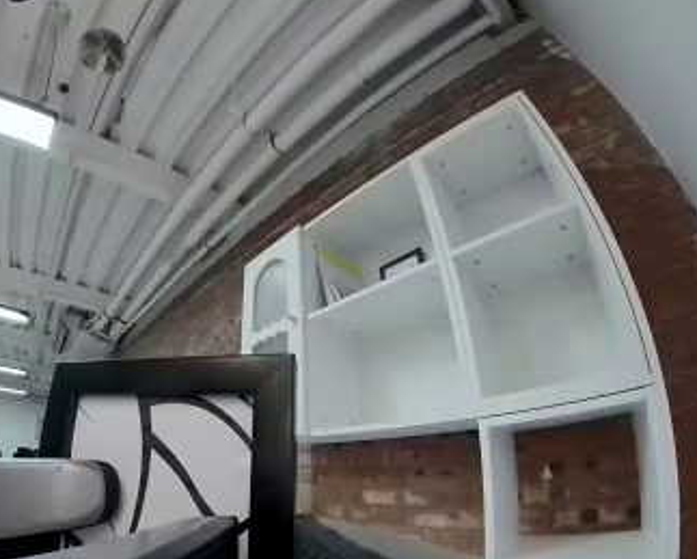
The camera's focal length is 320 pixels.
Question: Which one is farther, camera-wise: point (514, 419) or the black side bar at pixel (272, 536)? Return JSON.
Answer: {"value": "point (514, 419)"}

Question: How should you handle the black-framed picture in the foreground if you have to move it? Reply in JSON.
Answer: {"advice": "Grip it gently by the sides of its black frame, keep it upright, and avoid pressing on the picture surface."}

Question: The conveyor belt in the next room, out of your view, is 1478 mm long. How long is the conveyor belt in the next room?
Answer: 1478 mm

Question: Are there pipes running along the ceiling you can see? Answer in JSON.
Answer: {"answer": "yes"}

Question: At what distance from the camera does point (7, 158) appear in m? Return JSON.
Answer: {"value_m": 1.319}

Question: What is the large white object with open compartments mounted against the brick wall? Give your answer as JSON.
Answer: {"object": "shelving unit"}

Question: Nearer to camera: point (14, 167), or point (214, 363)? Return JSON.
Answer: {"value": "point (214, 363)"}

